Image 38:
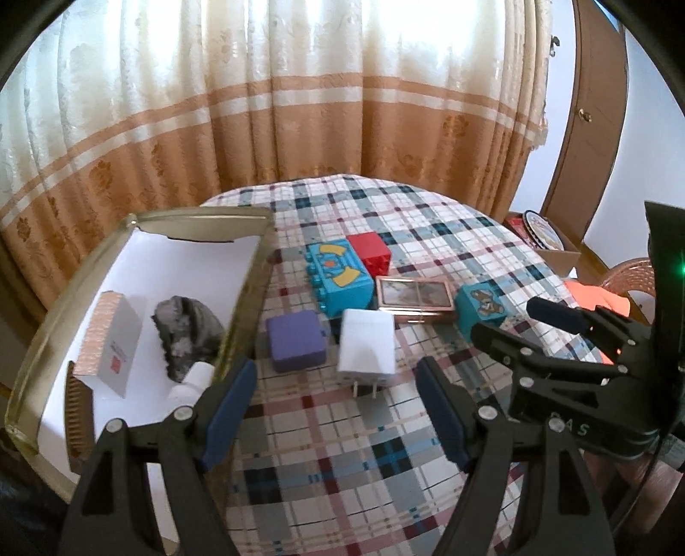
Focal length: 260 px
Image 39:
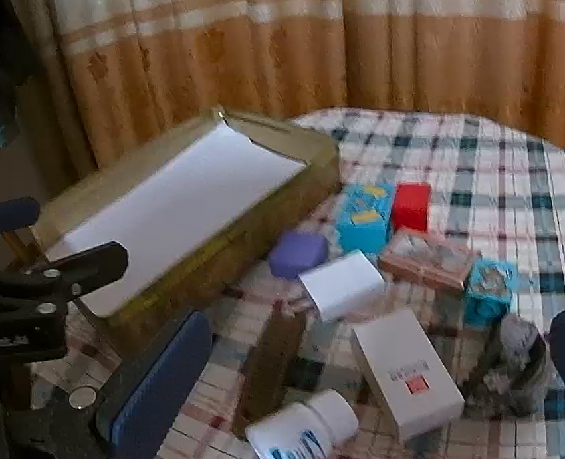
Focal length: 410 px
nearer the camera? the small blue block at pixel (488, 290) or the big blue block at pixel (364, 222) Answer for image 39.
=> the small blue block
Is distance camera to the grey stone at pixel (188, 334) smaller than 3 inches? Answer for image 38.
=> nope
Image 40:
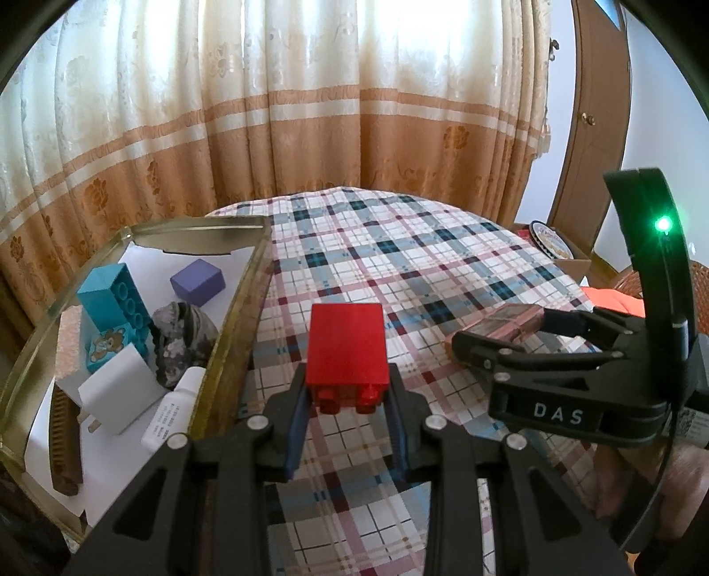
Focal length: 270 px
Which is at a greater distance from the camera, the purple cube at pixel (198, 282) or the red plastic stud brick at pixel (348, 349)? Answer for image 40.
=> the purple cube
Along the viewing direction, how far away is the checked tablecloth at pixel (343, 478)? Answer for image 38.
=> 5.2 inches
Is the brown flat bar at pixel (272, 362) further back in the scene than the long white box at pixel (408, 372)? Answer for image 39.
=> yep
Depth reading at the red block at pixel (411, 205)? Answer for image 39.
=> 13.0 inches
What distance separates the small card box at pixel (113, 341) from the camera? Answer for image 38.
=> 5.5 inches
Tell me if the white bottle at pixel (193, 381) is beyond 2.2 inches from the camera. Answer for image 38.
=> yep
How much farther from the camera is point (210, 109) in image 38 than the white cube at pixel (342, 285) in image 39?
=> 4.3 inches
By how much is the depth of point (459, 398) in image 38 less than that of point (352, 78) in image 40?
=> 12.3 inches
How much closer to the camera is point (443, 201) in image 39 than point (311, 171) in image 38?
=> 6.7 inches
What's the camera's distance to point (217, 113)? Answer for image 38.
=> 16.2 inches
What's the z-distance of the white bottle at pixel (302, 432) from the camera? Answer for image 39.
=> 7.8 inches
